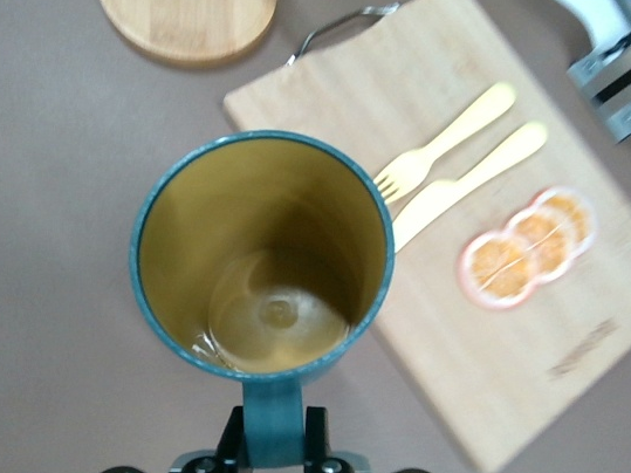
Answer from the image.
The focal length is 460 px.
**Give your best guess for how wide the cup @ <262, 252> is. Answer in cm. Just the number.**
6.3

